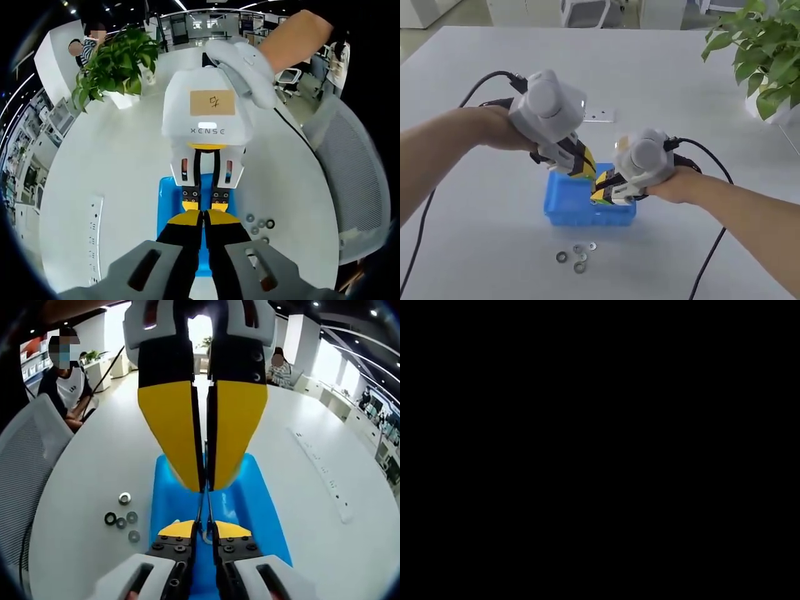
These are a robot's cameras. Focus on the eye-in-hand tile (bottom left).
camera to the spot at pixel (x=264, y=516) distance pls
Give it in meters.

0.136 meters

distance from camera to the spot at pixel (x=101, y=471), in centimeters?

20.7 centimeters

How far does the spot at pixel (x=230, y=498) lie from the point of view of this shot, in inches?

7.4 inches

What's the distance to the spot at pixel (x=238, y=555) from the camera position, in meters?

0.059 meters

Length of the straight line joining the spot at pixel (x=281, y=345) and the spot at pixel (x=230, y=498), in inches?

182.8 inches

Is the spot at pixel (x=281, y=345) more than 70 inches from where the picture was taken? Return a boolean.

true

